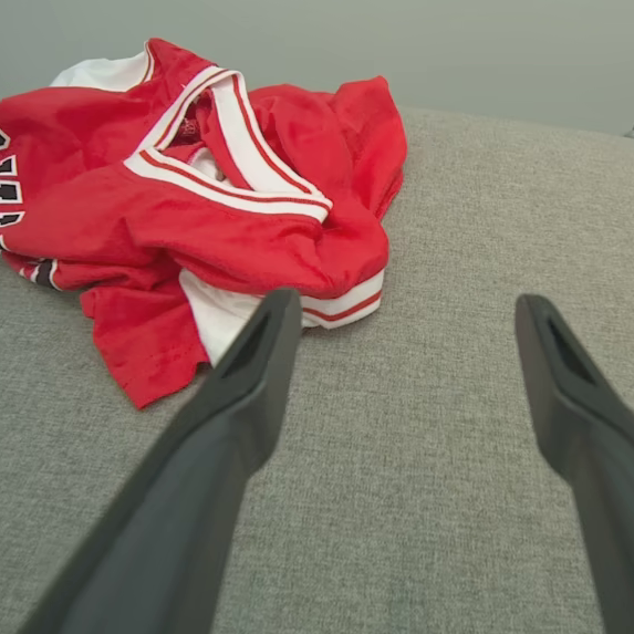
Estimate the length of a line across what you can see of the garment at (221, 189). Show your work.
Actual size ≈ 21.7 cm
Opposite edges: (18, 273), (400, 117)
Apparent size = sqrt((400 - 18)^2 + (273 - 117)^2) = 413 px
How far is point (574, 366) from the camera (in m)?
0.091
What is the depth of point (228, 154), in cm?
26.7
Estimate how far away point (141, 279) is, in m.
0.213
